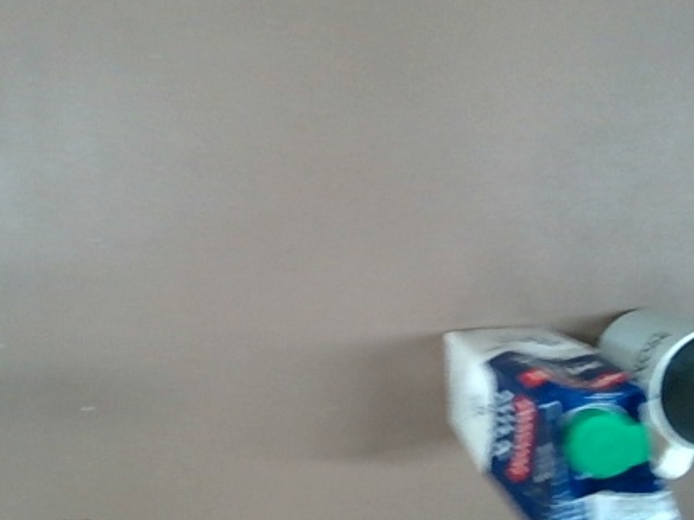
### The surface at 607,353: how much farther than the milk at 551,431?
~17.7 centimeters

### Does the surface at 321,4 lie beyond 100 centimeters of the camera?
No

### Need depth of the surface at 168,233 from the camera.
~48.3 centimeters

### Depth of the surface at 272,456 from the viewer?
~49.5 centimeters

